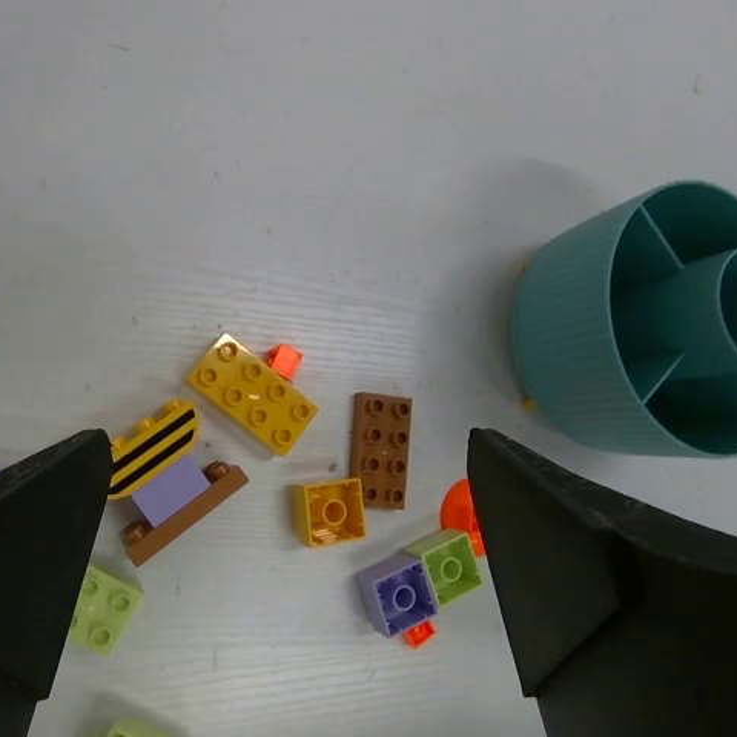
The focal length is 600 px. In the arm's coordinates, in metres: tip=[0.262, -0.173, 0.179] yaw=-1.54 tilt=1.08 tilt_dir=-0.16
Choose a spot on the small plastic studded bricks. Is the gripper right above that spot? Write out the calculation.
Small plastic studded bricks: at (252, 395)
Going straight down, the gripper lands at: (192, 457)
Error right in the picture: about 0.031 m
Error up in the picture: about 0.031 m
Picture right, in the arm's axes = (cos(yaw), sin(yaw)) = (cos(-1.54), sin(-1.54)) = (0.031, -1.000)
Picture up, in the arm's axes = (-sin(yaw), cos(yaw)) = (1.000, 0.031)
Move = error right * picture right + error up * picture up = 0.031 * (0.031, -1.000) + 0.031 * (1.000, 0.031) = (0.032, -0.030) m
New position = tip + move = (0.262, -0.173) + (0.032, -0.030) = (0.294, -0.203) m
Distance to move = sqrt(0.032^2 + (-0.030)^2) = 0.044 m
Lined up (within 0.02 m)? 0.044 >= 0.02, so no
